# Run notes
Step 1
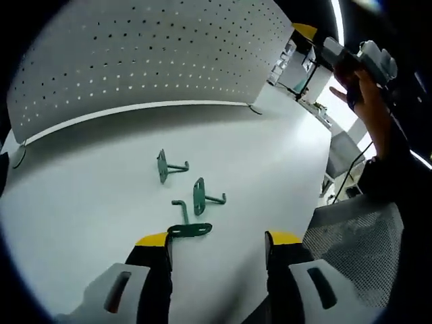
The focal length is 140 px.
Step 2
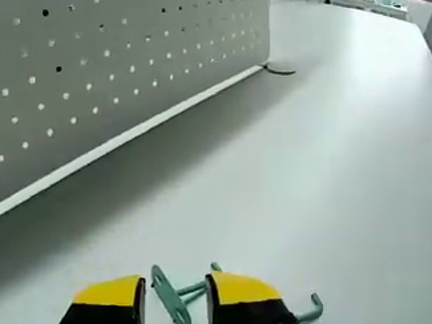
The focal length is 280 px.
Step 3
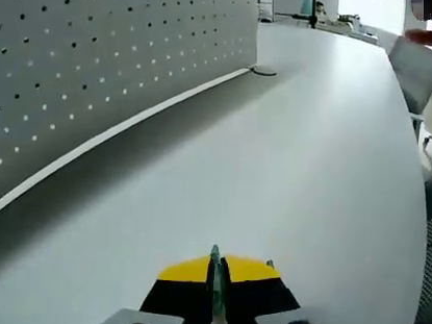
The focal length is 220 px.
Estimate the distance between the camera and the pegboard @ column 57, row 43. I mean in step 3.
The depth is 15.8 cm.
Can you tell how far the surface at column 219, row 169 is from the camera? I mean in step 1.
Estimated at 21.7 cm.
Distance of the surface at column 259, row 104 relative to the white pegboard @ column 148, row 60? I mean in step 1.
Around 49.3 cm.
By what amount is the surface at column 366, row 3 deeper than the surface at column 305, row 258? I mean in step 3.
The surface at column 366, row 3 sits 292.0 cm further back.
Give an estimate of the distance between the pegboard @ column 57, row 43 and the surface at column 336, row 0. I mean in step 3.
Somewhere around 564.4 cm.
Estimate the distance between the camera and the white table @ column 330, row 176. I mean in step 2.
24.5 cm or so.
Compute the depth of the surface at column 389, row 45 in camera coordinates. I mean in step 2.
Approximately 68.8 cm.
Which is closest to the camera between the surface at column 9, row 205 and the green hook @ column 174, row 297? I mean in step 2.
Pretty sure it's the green hook @ column 174, row 297.
